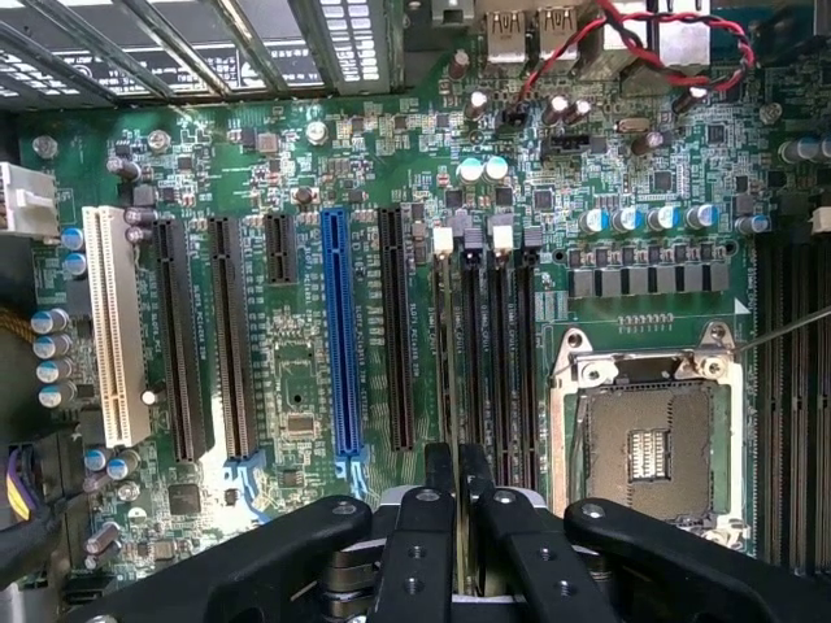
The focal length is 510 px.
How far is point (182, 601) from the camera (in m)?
0.073
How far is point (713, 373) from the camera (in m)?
0.194
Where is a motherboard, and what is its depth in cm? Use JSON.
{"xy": [295, 292], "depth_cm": 19.5}
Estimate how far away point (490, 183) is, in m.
0.192
